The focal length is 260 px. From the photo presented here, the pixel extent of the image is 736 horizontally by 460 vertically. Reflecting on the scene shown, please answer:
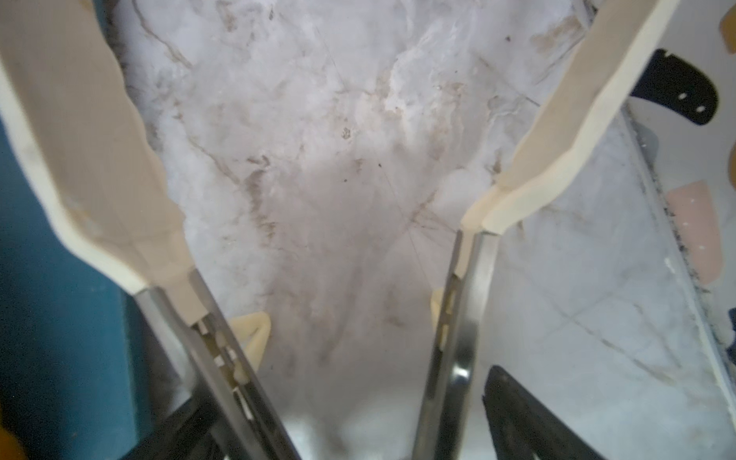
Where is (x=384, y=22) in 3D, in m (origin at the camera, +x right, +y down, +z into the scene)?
(0.008, -0.090, 0.123)

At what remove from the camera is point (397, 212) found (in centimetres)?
11.4

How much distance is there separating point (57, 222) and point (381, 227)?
95 mm

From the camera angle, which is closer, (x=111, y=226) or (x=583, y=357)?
(x=111, y=226)

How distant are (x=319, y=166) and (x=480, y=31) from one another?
96mm

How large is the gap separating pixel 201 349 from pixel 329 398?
5.3 centimetres

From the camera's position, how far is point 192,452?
0.226 feet

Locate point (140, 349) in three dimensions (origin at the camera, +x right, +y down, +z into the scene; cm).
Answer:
(-8.6, 4.2, 9.8)

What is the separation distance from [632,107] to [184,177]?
26.5 centimetres

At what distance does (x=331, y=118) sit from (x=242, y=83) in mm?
42

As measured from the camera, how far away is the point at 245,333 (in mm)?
101

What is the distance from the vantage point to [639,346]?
0.11m

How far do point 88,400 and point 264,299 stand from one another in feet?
0.23

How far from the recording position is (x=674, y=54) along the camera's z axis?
0.500ft

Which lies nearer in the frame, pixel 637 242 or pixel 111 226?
pixel 111 226

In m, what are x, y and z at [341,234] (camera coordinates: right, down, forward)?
(-0.012, 0.002, 0.111)

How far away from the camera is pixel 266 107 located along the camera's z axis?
116mm

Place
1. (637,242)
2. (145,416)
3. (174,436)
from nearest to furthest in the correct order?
1. (174,436)
2. (145,416)
3. (637,242)

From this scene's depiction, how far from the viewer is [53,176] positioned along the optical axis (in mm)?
62

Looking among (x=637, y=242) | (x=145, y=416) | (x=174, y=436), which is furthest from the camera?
(x=637, y=242)

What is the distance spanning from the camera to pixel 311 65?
4.67 inches

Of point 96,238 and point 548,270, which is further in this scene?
point 548,270

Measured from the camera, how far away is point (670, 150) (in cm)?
16.5
